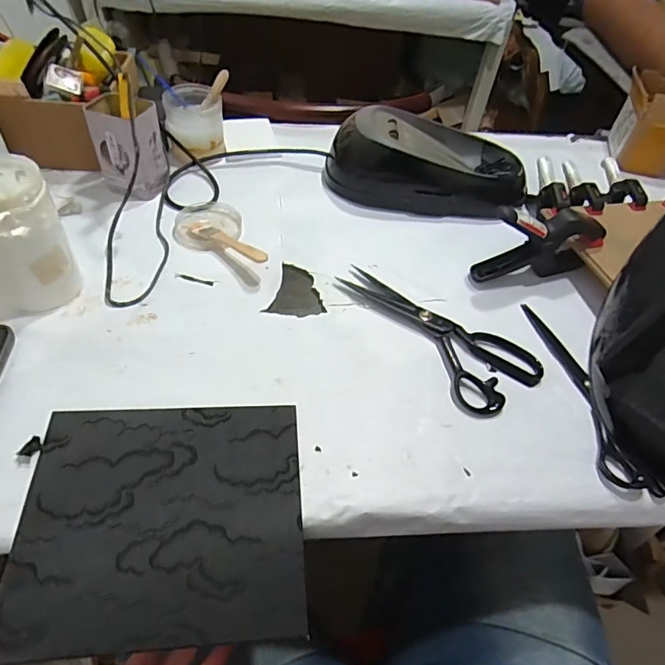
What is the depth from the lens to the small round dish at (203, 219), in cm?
64.1
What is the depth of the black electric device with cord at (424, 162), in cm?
72.2
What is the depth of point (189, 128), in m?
0.69
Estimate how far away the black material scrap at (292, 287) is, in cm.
57.6
